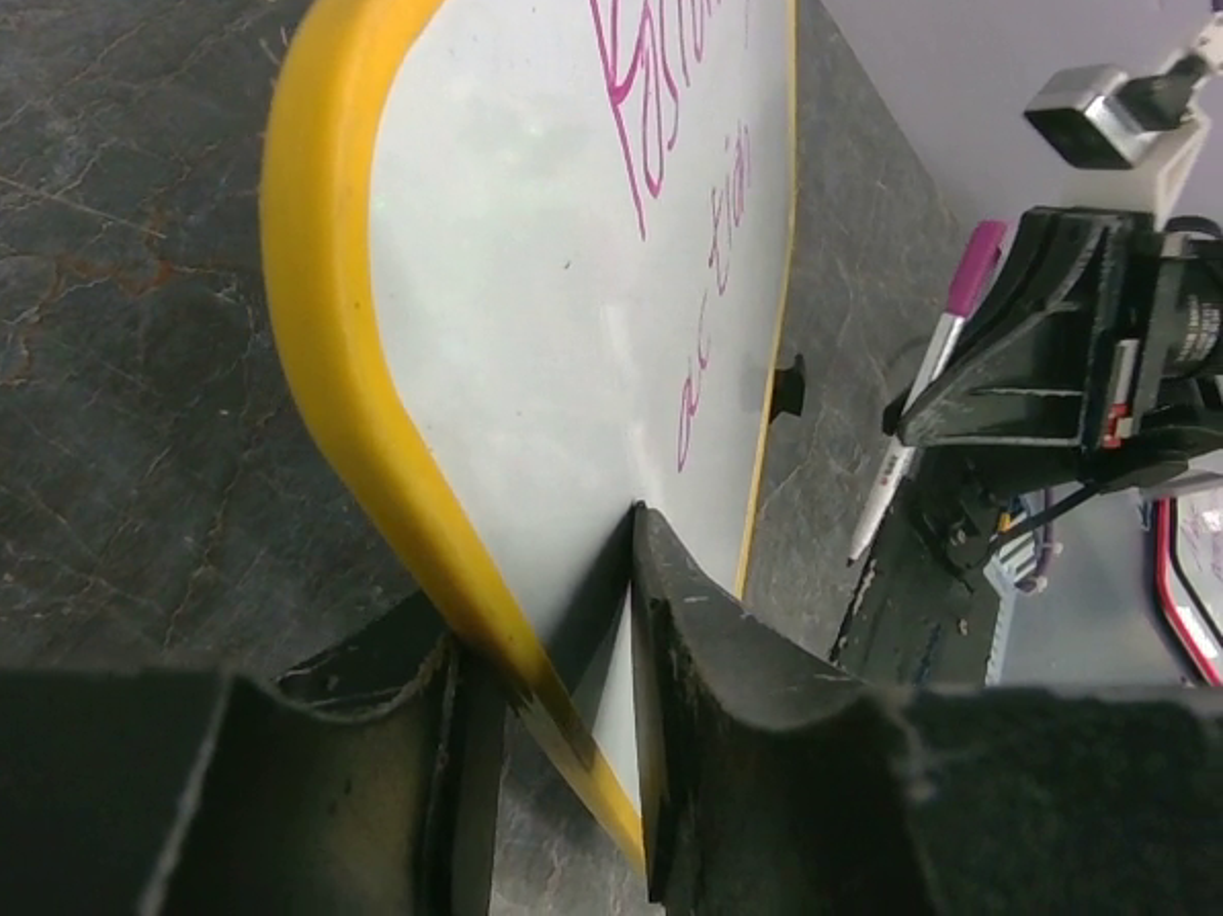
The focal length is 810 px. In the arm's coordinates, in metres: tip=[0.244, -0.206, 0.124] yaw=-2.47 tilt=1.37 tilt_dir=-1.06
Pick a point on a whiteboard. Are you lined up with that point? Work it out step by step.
Whiteboard: at (578, 228)
Going straight down, the gripper lands at: (567, 531)
Offset right in the picture ≈ -0.034 m
Offset up in the picture ≈ 0.022 m
Picture right, in the arm's axes = (cos(yaw), sin(yaw)) = (cos(-2.47), sin(-2.47)) = (-0.783, -0.622)
Picture up, in the arm's axes = (-sin(yaw), cos(yaw)) = (0.622, -0.783)
Move = offset right · picture right + offset up · picture up = -0.034 · (-0.783, -0.622) + 0.022 · (0.622, -0.783) = (0.040, 0.004) m
Goal = tip + move = (0.244, -0.206) + (0.040, 0.004) = (0.284, -0.202) m
Length of the move = √(0.040² + 0.004²) = 0.040 m
Lined up (within 0.02 m)? 0.040 ≥ 0.02, so no
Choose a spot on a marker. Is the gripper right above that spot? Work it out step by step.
Marker: at (980, 259)
Going straight down, the gripper lands at: (567, 531)
Offset right in the picture ≈ 0.226 m
Offset up in the picture ≈ 0.168 m
Picture right, in the arm's axes = (cos(yaw), sin(yaw)) = (cos(-2.47), sin(-2.47)) = (-0.783, -0.622)
Picture up, in the arm's axes = (-sin(yaw), cos(yaw)) = (0.622, -0.783)
Move = offset right · picture right + offset up · picture up = 0.226 · (-0.783, -0.622) + 0.168 · (0.622, -0.783) = (-0.072, -0.272) m
Goal = tip + move = (0.244, -0.206) + (-0.072, -0.272) = (0.172, -0.478) m
Length of the move = √((-0.072)² + (-0.272)²) = 0.281 m
Lined up (within 0.02 m)? 0.281 ≥ 0.02, so no
